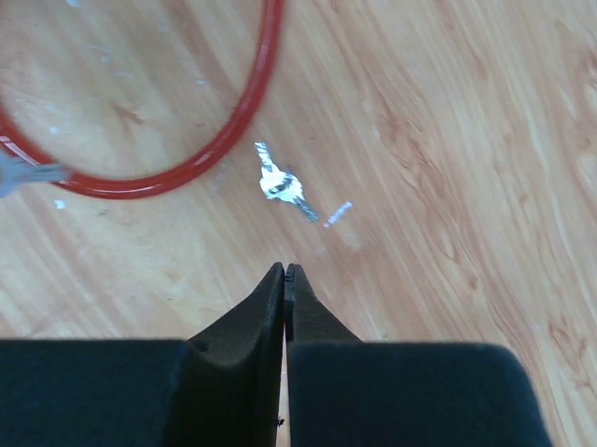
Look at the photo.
The distance from the camera to pixel <481, 154> is 12.7 in.
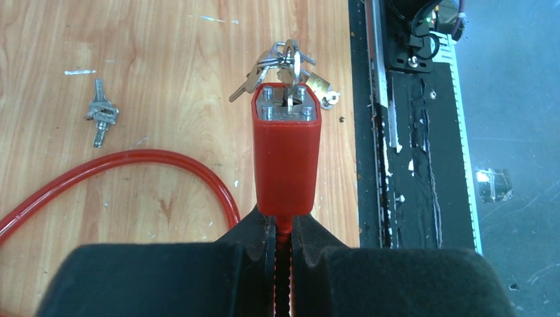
The distance from the camera to pixel <28, 152> is 9.9 in.
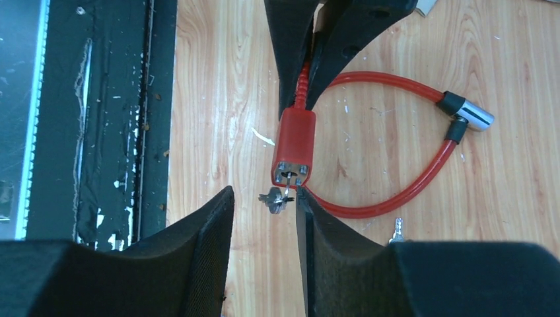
The distance from the camera to pixel <218, 94> is 13.6 in.
